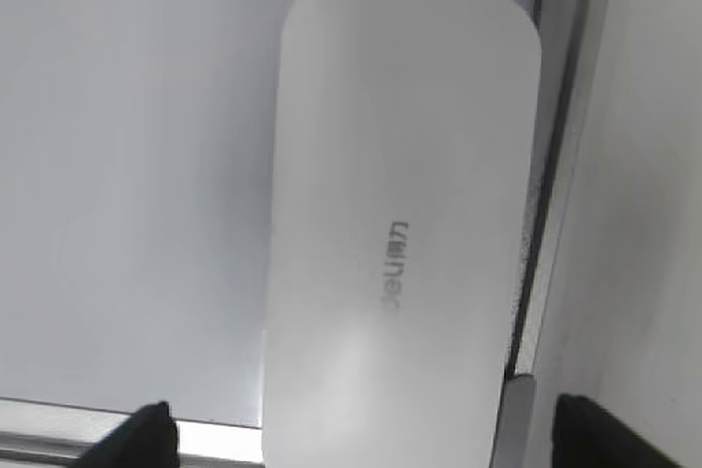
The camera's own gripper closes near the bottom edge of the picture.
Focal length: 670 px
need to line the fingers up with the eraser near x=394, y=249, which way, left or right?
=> Right
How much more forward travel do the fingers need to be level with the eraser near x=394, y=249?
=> 0.087 m
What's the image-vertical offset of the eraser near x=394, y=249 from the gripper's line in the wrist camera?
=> 0.006 m up
